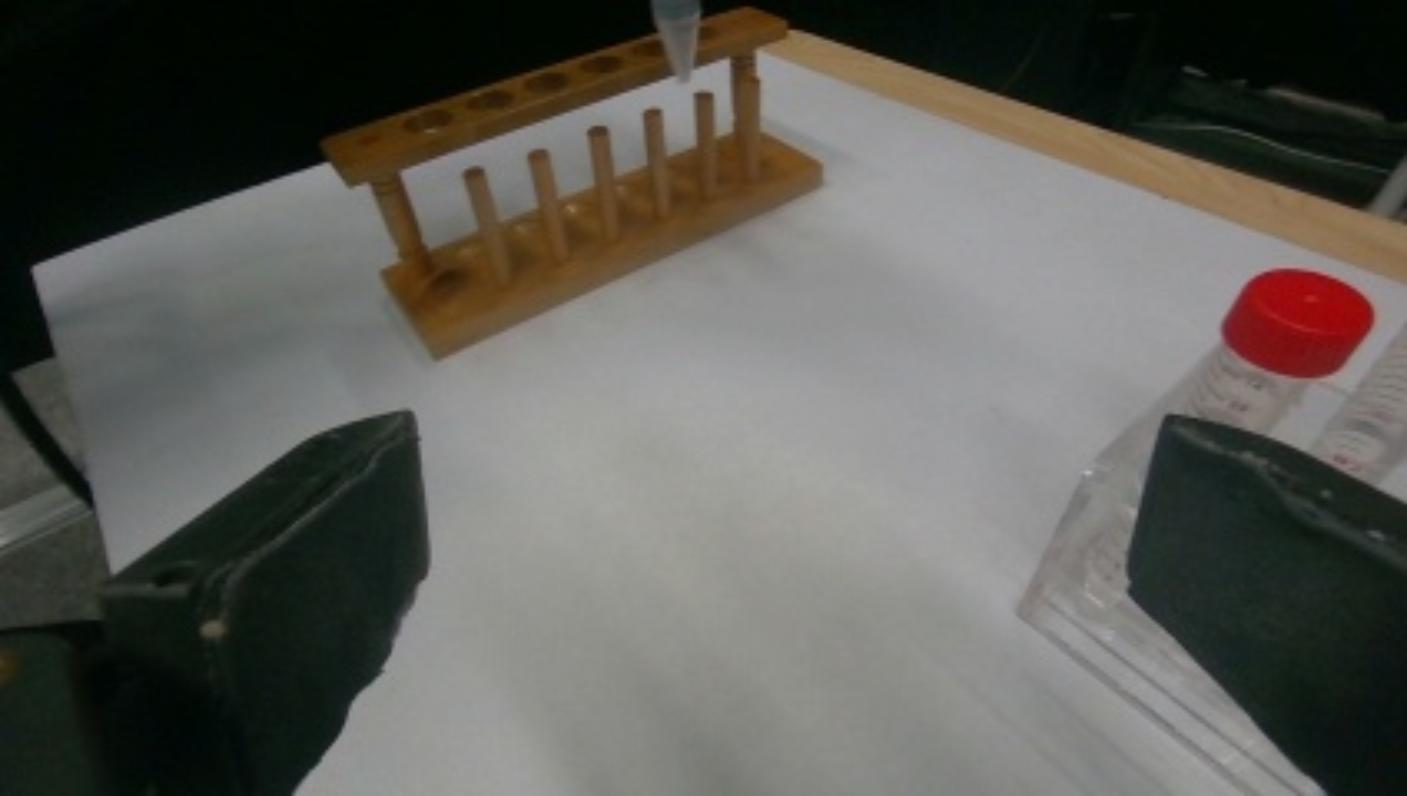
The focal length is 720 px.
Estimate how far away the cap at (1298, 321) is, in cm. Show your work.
Real size ~ 2.0 cm
Endpoints: (1274, 370), (1320, 278)
Apparent size = sqrt((1320 - 1274)**2 + (370 - 278)**2) = 103 px
Distance = focal length * real size / apparent size = 720 * 2.0 / 103 = 14.0 cm
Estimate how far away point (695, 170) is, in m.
0.409
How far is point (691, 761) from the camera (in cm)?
20.4
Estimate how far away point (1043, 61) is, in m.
1.402
